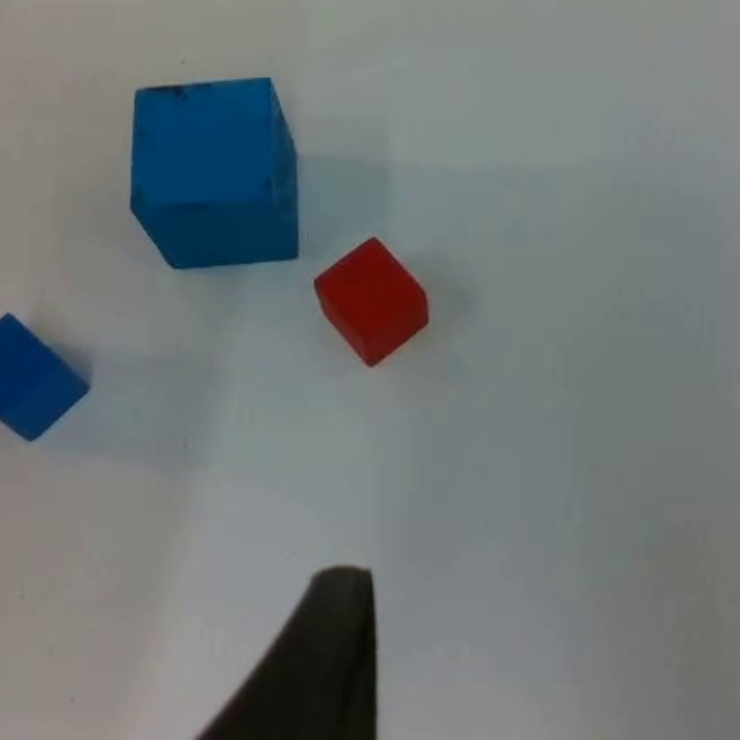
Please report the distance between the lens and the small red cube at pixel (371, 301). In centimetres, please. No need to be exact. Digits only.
36
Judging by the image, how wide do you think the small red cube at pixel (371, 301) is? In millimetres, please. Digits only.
33
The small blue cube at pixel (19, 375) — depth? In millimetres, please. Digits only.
364
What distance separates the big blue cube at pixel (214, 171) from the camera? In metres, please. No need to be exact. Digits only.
0.36
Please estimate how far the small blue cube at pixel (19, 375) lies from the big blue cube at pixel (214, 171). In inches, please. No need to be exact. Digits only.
4
